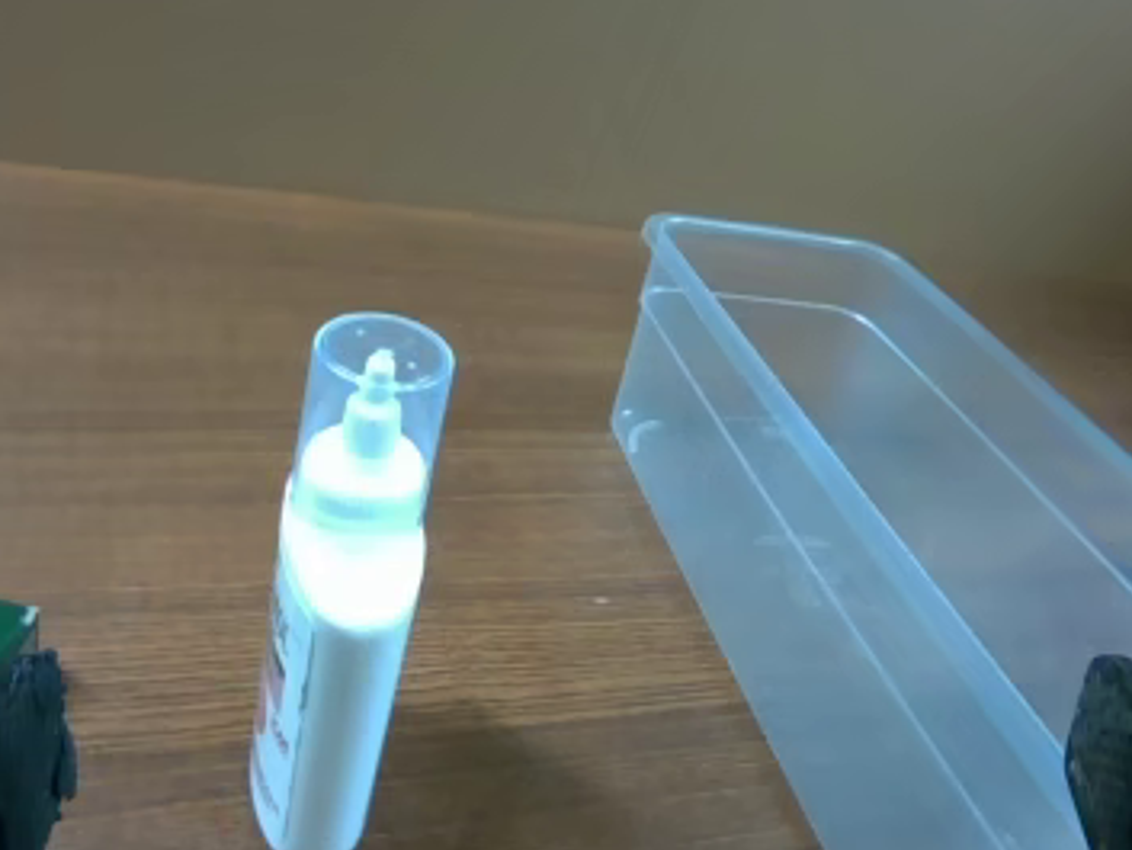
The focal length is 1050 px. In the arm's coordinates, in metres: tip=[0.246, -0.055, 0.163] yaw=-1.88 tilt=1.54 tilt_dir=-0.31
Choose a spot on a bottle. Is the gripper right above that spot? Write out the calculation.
Bottle: pixel (351, 562)
Spot straight below the gripper: below the image
Offset right in the image: about -0.028 m
Offset up in the image: about 0.099 m
Image right, in the arm's axes = (cos(yaw), sin(yaw)) = (cos(-1.88), sin(-1.88)) = (-0.304, -0.953)
Image up, in the arm's axes = (-sin(yaw), cos(yaw)) = (0.953, -0.304)
Move = offset right * image right + offset up * image up = -0.028 * (-0.304, -0.953) + 0.099 * (0.953, -0.304) = (0.103, -0.003) m
Target = tip + move = (0.246, -0.055) + (0.103, -0.003) = (0.349, -0.058) m
Length of the move = sqrt(0.103^2 + (-0.003)^2) = 0.103 m
Lined up (within 0.02 m)? 0.103 >= 0.02, so no
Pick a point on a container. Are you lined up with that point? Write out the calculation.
Container: pixel (899, 421)
Spot straight below the gripper: below the image
Offset right in the image: about 0.185 m
Offset up in the image: about 0.329 m
Image right, in the arm's axes = (cos(yaw), sin(yaw)) = (cos(-1.88), sin(-1.88)) = (-0.304, -0.953)
Image up, in the arm's axes = (-sin(yaw), cos(yaw)) = (0.953, -0.304)
Move = offset right * image right + offset up * image up = 0.185 * (-0.304, -0.953) + 0.329 * (0.953, -0.304) = (0.257, -0.276) m
Target = tip + move = (0.246, -0.055) + (0.257, -0.276) = (0.503, -0.331) m
Length of the move = sqrt(0.257^2 + (-0.276)^2) = 0.377 m
Lined up (within 0.02 m)? 0.377 >= 0.02, so no
